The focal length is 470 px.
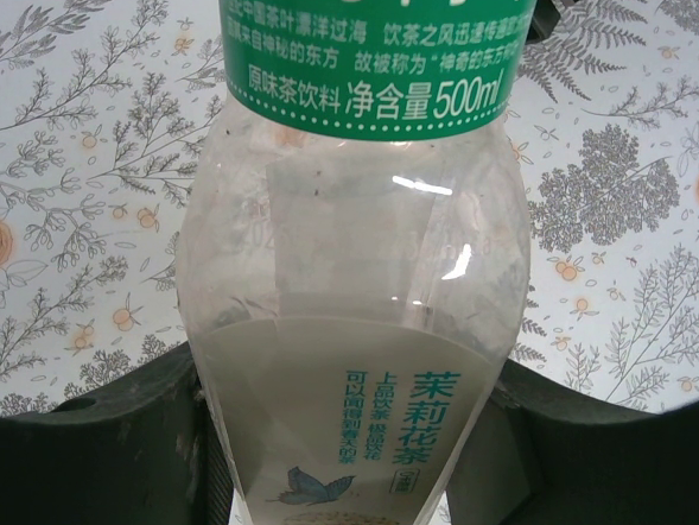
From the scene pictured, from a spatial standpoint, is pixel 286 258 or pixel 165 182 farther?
pixel 165 182

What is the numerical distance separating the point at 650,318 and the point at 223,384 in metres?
0.365

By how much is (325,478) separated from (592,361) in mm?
308

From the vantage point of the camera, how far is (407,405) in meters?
0.074

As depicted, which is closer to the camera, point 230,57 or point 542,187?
point 230,57

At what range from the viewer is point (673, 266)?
1.173 ft

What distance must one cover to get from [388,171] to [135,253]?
0.288m

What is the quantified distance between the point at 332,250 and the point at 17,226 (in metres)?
0.324

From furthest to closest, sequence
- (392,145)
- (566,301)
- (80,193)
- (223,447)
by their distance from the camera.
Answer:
(566,301), (80,193), (223,447), (392,145)

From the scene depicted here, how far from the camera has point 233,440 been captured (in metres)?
0.090

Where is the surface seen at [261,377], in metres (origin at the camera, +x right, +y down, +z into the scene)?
(-0.014, 0.018, 0.073)

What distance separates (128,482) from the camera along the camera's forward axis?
0.207 feet

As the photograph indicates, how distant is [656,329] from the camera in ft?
1.146

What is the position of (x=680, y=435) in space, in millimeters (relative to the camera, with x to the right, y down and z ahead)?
(27, 14, 39)

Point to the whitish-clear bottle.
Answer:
(349,246)

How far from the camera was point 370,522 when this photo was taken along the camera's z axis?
108 millimetres

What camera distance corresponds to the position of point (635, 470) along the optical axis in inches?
1.77

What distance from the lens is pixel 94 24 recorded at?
0.325 m
